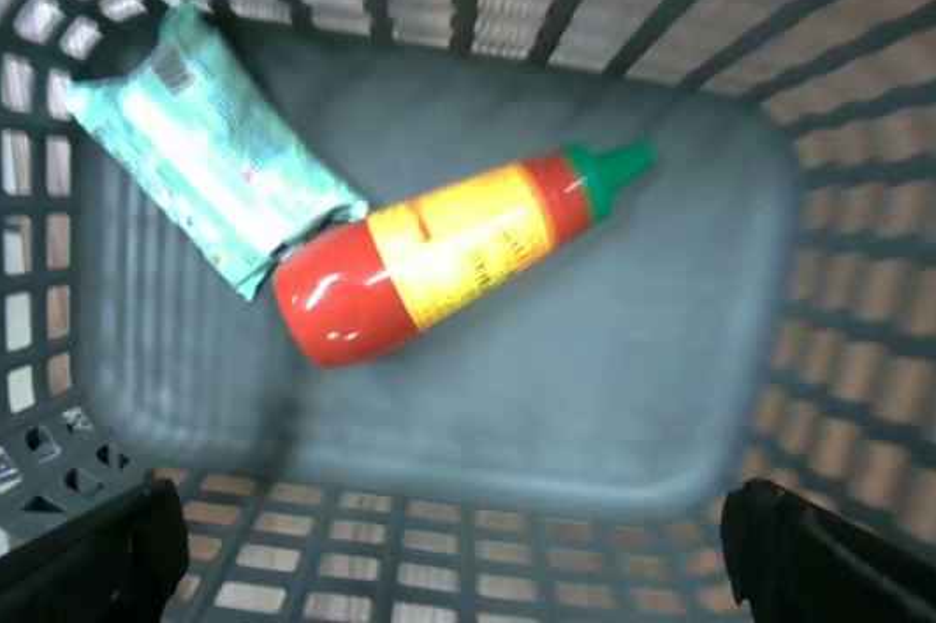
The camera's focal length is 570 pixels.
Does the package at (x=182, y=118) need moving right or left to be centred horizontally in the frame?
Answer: Right.
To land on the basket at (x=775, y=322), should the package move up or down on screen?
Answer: Down.
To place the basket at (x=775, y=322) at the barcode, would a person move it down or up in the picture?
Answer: Up.
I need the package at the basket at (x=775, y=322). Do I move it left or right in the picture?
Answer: Right.
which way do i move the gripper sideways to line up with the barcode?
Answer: Left.
